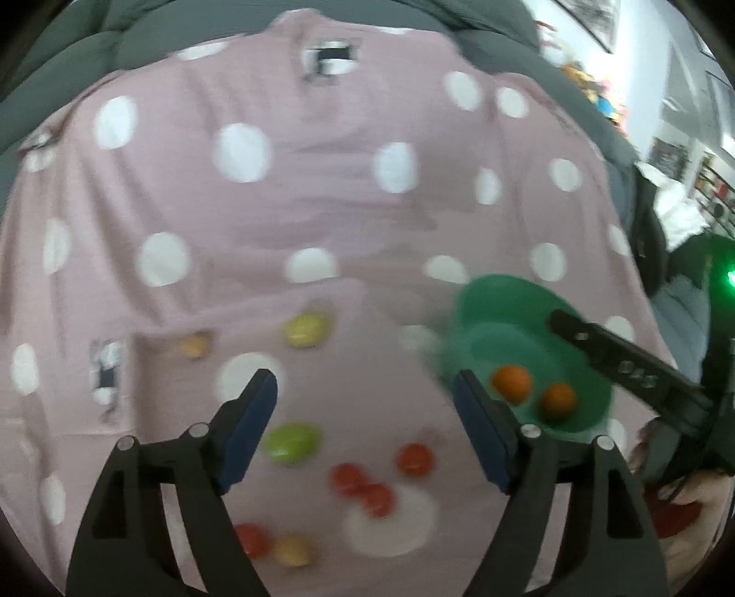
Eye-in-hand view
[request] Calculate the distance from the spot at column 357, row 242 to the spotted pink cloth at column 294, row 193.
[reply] 11.4 centimeters
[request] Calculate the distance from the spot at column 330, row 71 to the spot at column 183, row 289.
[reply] 31.5 centimeters
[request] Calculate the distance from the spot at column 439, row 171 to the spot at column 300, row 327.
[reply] 29.4 centimeters
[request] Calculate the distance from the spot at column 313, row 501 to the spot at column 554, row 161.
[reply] 62.8 centimeters
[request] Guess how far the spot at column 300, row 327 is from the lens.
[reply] 28.0 centimeters
